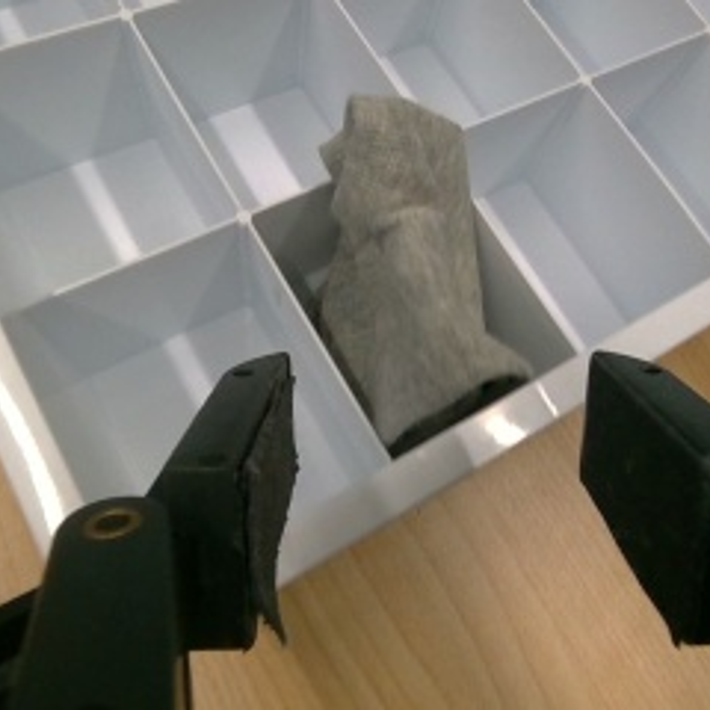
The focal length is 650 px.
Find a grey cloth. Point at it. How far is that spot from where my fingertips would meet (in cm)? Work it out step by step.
Where the fingertips would meet: pixel (437, 392), depth ~ 11.2 cm
Grey cloth: pixel (427, 368), depth ~ 15.0 cm
Ahead = object depth - fingertip depth = 15.0 - 11.2 = 3.8 cm
Right of the fingertips ~ 0.1 cm
Down from the fingertips ~ -0.3 cm
Total distance = sqrt(ahead**2 + right**2 + down**2) = sqrt(3.8**2 + 0.1**2 + (-0.3)**2) = 3.8 cm
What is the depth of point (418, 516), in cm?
20.3
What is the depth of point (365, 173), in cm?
15.9
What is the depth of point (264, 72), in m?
0.230
